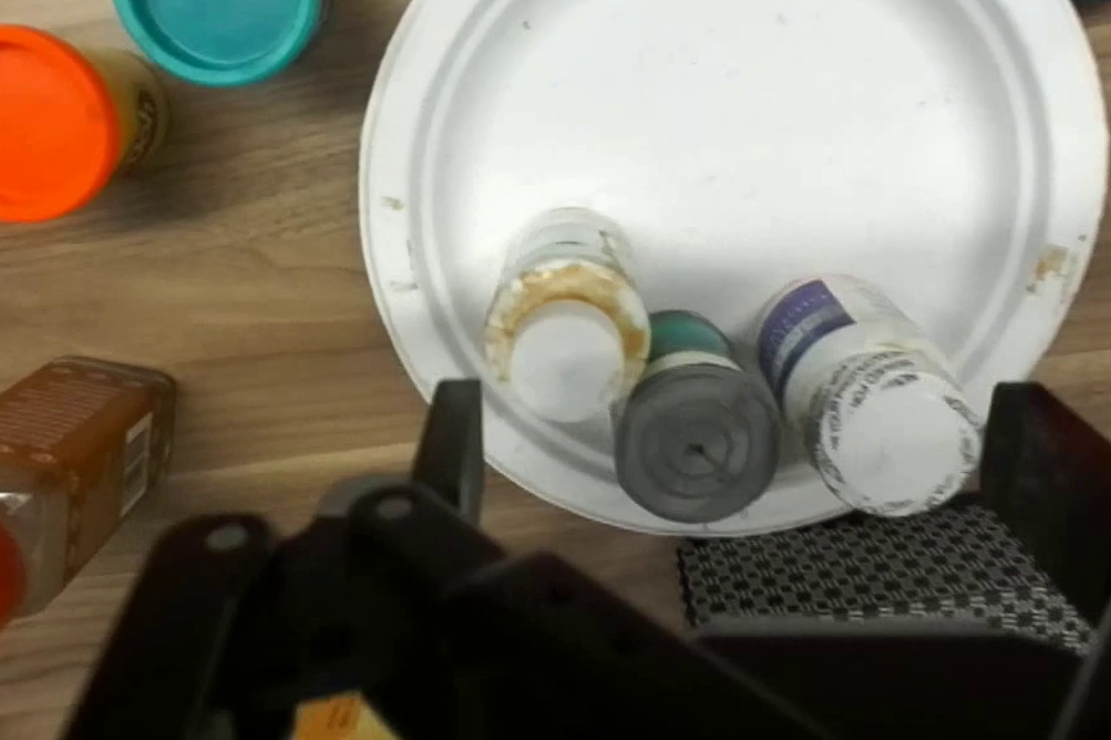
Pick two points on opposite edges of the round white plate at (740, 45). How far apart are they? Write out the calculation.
Physical size ≈ 21.0 cm
Edge pixels: (371, 100), (1103, 118)
Size in pixels = √((1103 - 371)² + (118 - 100)²) = 732 px
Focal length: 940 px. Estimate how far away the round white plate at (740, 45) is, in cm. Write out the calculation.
Depth = focal length × physical size / size in pixels = 940 × 21.0 / 732 = 27.0 cm
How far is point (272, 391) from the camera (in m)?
0.321
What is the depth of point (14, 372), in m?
0.321
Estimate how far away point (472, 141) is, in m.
0.292
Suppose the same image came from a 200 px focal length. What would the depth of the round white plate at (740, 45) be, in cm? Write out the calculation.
Depth = focal length × physical size / size in pixels = 200 × 21.0 / 732 = 5.7 cm
